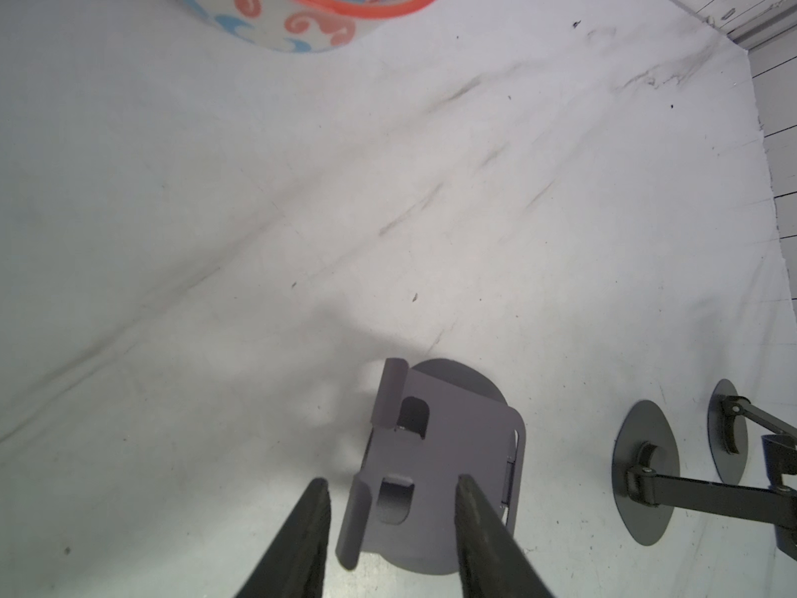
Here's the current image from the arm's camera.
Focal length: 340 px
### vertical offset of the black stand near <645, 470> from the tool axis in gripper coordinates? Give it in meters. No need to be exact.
You'd move 0.10 meters down.

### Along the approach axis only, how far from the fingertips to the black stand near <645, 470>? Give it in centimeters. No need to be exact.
Roughly 8 centimeters ahead of the tips.

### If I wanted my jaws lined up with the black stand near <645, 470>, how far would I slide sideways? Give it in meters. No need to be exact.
That's 0.17 meters right.

